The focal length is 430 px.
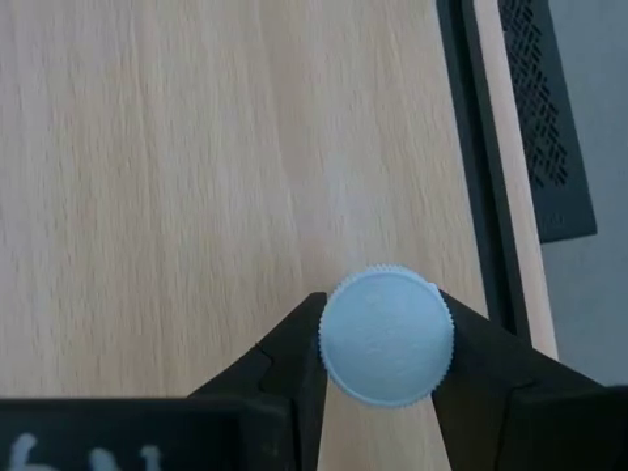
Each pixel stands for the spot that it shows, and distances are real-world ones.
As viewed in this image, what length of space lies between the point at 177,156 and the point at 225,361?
69 mm

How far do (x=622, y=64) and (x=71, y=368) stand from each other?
5.166 feet

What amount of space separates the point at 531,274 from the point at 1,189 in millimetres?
209

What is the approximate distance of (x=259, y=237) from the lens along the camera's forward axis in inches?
5.60

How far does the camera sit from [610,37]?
1.229 meters

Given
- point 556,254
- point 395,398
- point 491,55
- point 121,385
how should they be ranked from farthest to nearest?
1. point 556,254
2. point 491,55
3. point 121,385
4. point 395,398

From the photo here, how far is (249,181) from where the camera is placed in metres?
0.144

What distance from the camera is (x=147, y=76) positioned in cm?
14.3

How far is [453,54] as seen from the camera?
166 millimetres

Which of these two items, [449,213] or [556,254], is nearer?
[449,213]

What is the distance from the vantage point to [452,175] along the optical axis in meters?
0.153

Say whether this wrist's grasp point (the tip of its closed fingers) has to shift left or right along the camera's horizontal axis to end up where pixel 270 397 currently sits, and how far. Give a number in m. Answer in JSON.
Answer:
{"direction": "left", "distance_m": 0.020}

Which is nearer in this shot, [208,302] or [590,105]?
[208,302]

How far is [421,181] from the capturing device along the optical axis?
0.152 m

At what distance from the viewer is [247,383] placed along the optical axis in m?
0.061

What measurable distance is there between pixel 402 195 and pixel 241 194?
5.6cm

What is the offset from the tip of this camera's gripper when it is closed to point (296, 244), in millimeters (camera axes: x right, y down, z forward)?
(-20, -16, 35)

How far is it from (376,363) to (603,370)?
51.98 inches

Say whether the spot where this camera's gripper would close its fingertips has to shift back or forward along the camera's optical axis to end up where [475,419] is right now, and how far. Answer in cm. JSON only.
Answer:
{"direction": "back", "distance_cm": 3.8}

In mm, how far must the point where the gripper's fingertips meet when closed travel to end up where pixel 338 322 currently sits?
27

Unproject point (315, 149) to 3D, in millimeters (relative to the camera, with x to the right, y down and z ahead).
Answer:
(1, -30, 148)

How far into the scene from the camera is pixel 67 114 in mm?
138

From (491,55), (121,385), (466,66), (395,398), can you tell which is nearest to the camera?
(395,398)

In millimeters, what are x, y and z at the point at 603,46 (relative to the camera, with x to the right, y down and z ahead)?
(860, -562, 1222)

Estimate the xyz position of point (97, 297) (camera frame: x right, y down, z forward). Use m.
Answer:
(-0.068, 0.019, 0.134)

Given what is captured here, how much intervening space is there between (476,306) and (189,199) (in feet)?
0.349
